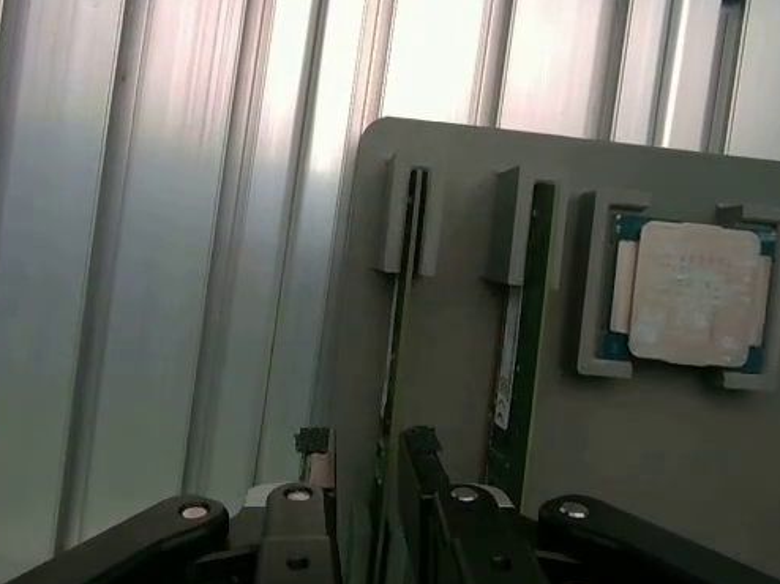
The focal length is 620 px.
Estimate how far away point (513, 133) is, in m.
0.20
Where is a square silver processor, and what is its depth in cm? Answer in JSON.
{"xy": [700, 295], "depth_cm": 18.9}
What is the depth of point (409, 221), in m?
0.18
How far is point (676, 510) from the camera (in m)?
0.20
